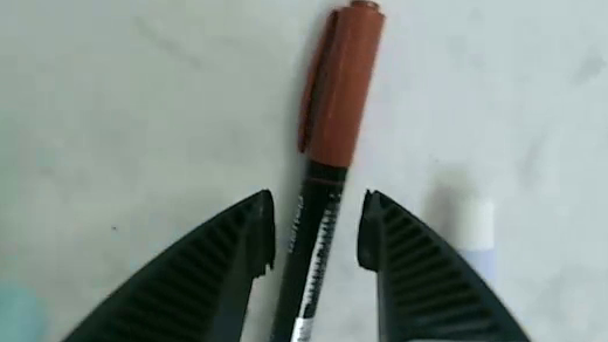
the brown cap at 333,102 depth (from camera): 6 in.
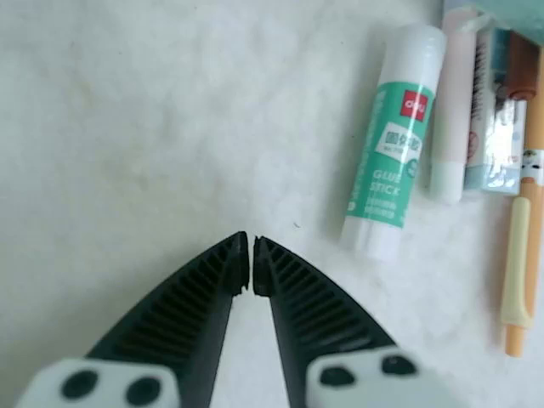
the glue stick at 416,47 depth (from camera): 7 in.
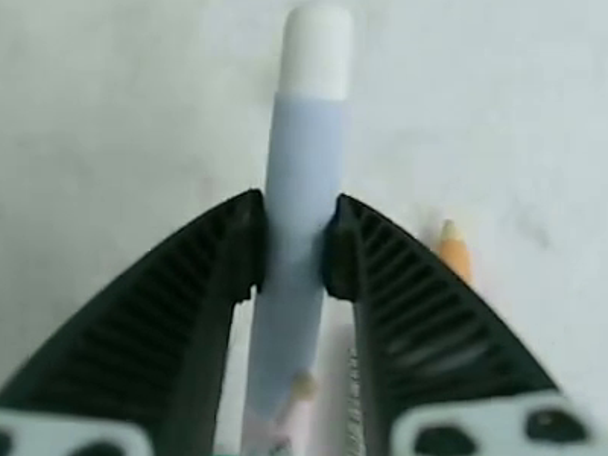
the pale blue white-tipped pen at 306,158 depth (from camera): 5 in.
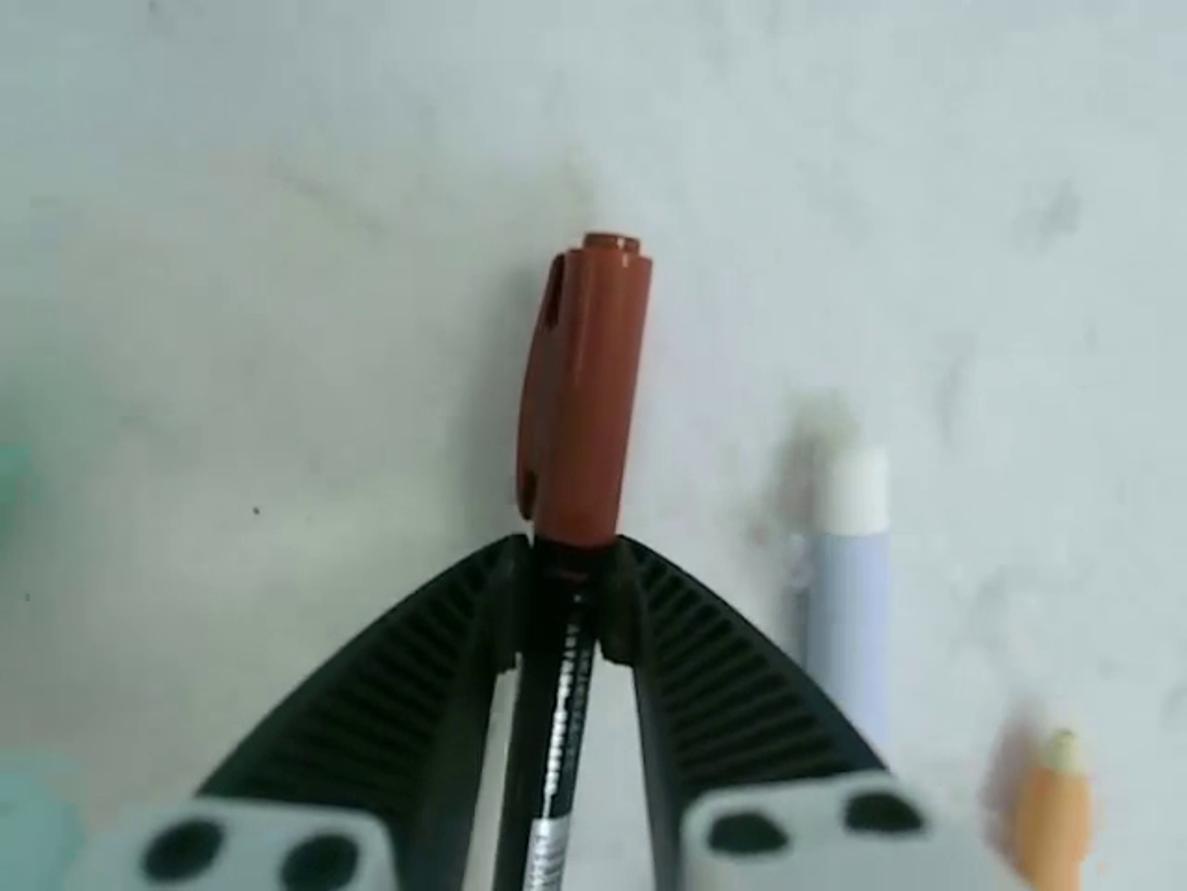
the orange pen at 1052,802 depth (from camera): 6 in.
